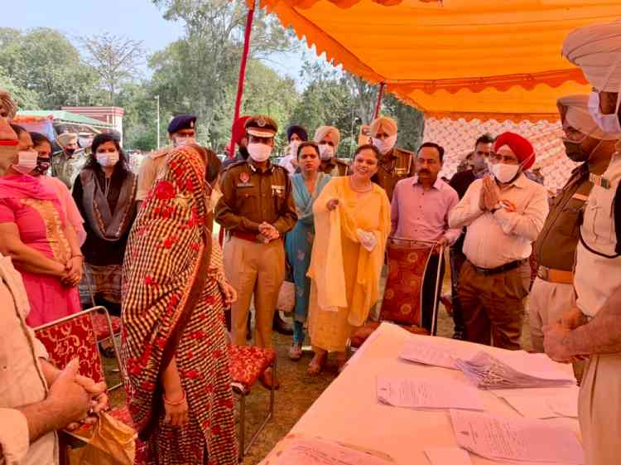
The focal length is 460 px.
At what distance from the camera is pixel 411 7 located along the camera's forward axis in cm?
332

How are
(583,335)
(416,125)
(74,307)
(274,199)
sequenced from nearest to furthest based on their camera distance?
1. (583,335)
2. (74,307)
3. (274,199)
4. (416,125)

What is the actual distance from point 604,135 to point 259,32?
18556 mm

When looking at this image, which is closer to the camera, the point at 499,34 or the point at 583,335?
the point at 583,335

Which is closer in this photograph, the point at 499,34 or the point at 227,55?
the point at 499,34

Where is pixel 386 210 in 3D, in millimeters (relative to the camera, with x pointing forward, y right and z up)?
(3424, 565, 167)

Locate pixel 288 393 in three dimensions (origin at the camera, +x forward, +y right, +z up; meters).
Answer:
(3.28, -0.16, -1.15)

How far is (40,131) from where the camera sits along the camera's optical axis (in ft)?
28.8

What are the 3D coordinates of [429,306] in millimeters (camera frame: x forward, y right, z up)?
(3572, 925, -574)

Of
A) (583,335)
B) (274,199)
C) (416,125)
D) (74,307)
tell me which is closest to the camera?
(583,335)

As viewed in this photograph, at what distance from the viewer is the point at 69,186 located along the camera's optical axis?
5.62 m

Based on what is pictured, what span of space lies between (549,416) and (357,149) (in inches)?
96.4

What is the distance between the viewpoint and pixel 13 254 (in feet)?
8.07

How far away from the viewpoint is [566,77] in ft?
15.6

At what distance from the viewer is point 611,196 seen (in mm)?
951

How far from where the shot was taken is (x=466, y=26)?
12.0 ft

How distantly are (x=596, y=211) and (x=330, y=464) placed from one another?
84cm

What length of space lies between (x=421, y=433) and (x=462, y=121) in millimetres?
8722

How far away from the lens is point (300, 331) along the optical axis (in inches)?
154

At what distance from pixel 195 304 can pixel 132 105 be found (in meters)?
18.4

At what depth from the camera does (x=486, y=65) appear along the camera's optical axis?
16.1ft

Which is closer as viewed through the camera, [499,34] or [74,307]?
[74,307]

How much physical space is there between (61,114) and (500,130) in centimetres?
1152
